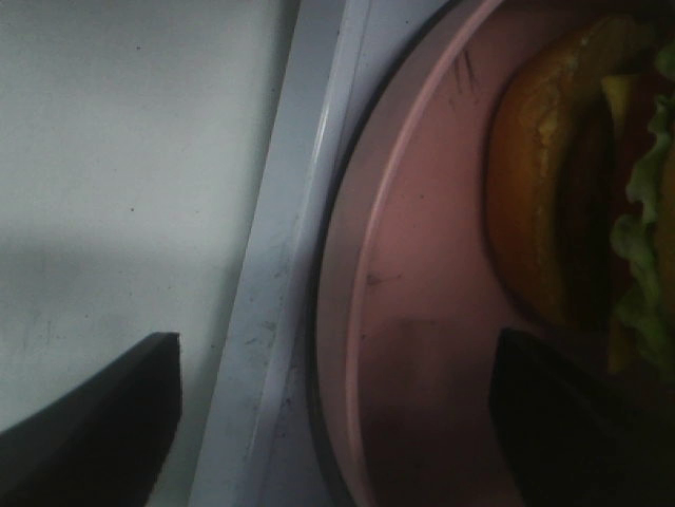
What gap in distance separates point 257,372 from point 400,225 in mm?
63

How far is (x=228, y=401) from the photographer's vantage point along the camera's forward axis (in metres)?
0.156

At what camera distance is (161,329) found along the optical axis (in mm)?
178

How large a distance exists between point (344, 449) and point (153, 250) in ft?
0.297

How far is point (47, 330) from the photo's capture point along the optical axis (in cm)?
15.7

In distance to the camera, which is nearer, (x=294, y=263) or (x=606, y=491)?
(x=606, y=491)

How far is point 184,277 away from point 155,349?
0.257ft

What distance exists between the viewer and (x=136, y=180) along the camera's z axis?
0.549 ft

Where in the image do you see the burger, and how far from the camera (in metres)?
[559,189], 0.172 metres

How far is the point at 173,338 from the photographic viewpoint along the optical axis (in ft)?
0.375

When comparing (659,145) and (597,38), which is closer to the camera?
(659,145)

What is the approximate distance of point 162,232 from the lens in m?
0.174

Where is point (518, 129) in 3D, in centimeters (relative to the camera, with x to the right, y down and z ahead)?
(6.0, -3.4, 17.5)

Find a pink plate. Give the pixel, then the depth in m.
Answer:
[423,317], 0.183 m

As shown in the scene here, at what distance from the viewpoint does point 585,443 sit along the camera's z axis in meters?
0.083

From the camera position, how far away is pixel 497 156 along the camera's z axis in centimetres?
18.2

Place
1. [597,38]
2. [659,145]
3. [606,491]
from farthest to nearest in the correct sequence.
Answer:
[597,38]
[659,145]
[606,491]

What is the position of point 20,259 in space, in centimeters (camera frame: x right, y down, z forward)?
(-9.0, 0.7, 15.1)

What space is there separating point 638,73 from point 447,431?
136 mm
